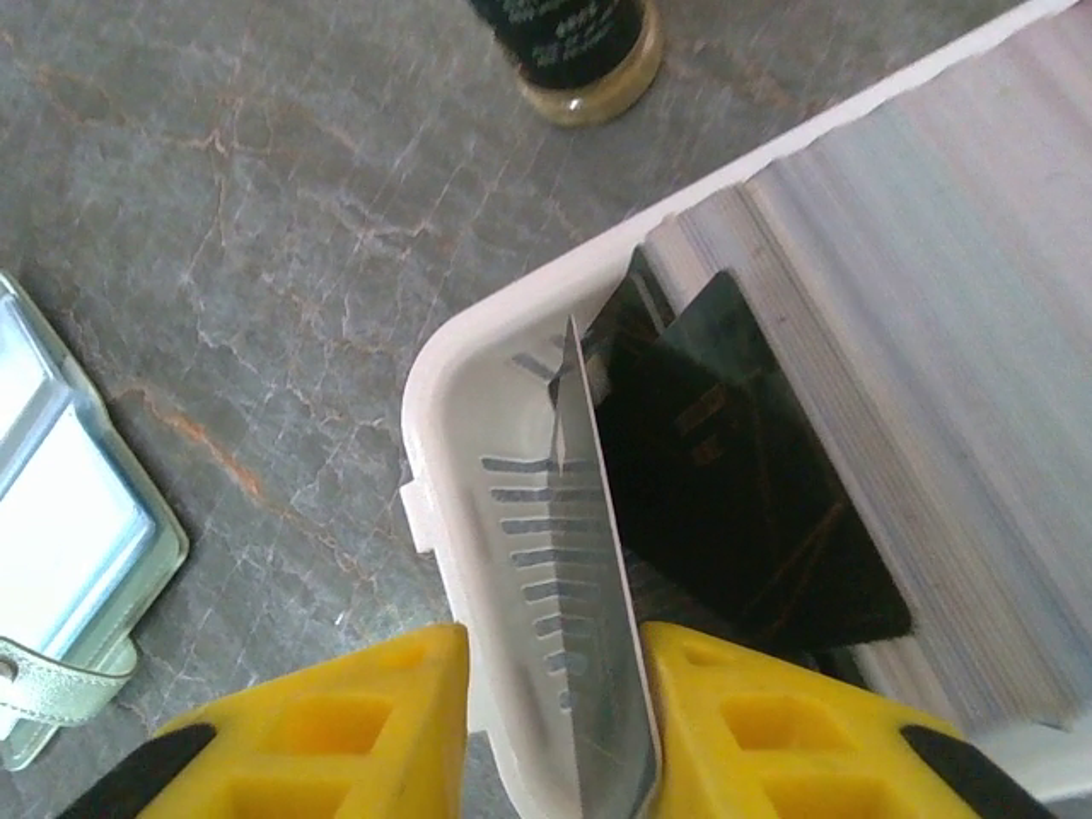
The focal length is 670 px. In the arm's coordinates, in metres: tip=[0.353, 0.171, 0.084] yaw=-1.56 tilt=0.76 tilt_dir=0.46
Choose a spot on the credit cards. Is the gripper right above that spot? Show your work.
Credit cards: at (956, 342)
Spot straight below the gripper: (663, 613)
Error right in the picture ≈ 0.054 m
Error up in the picture ≈ 0.041 m
Picture right, in the arm's axes = (cos(yaw), sin(yaw)) = (cos(-1.56), sin(-1.56)) = (0.011, -1.000)
Picture up, in the arm's axes = (-sin(yaw), cos(yaw)) = (1.000, 0.011)
Move = error right × picture right + error up × picture up = 0.054 × (0.011, -1.000) + 0.041 × (1.000, 0.011) = (0.042, -0.054) m
Target = tip + move = (0.353, 0.171) + (0.042, -0.054) = (0.395, 0.117) m
Length of the move = √(0.042² + (-0.054)²) = 0.068 m
Lined up (within 0.02 m)? 0.068 ≥ 0.02, so no
